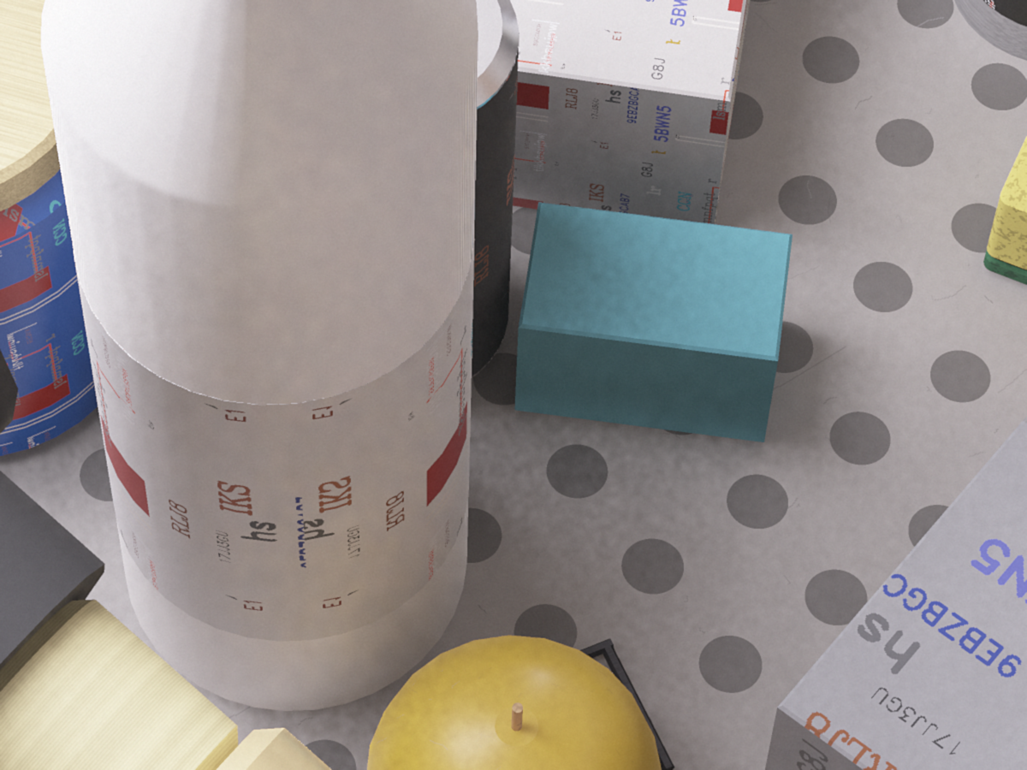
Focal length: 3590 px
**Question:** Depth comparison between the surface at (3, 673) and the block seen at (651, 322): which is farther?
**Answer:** That would be the block seen at (651, 322).

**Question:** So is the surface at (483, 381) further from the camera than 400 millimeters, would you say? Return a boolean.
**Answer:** true

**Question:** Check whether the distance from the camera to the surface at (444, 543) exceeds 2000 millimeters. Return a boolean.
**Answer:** false

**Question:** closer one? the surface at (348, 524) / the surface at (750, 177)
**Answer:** It looks like the surface at (348, 524) is nearer.

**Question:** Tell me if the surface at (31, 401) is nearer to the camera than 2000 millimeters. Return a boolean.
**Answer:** true

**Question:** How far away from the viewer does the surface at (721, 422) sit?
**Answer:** About 937 millimeters from the camera.

